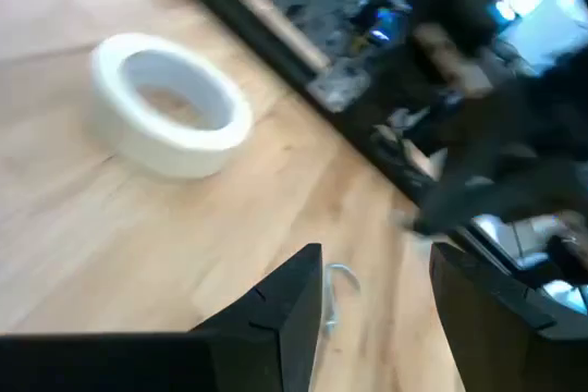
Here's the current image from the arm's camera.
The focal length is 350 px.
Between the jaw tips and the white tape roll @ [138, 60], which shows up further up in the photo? The white tape roll @ [138, 60]
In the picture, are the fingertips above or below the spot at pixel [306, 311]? Above
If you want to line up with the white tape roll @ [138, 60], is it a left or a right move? Left
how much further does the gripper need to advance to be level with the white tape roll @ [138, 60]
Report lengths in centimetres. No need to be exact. 19cm
